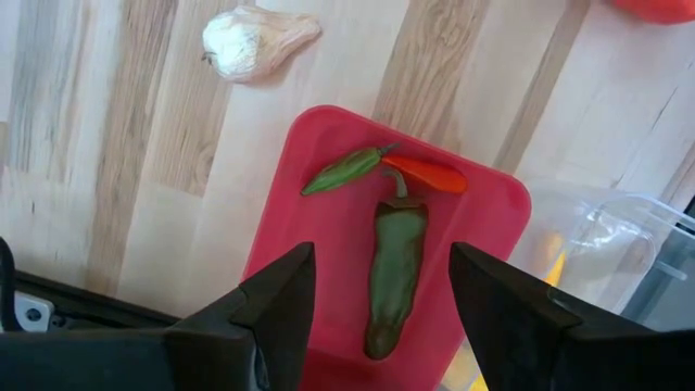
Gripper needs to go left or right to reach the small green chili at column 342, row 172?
Left
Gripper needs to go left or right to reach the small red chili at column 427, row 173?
Right
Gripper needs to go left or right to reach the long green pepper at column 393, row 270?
Right
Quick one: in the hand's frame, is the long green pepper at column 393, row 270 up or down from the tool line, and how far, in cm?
Down 5.9 centimetres
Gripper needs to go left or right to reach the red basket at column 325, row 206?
Left
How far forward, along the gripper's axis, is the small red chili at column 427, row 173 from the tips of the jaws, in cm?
Around 11.9 centimetres
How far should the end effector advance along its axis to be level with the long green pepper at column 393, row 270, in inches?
Around 3.6 inches
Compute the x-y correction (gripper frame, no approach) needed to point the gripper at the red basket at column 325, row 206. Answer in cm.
Left 2.8 centimetres, down 3.2 centimetres
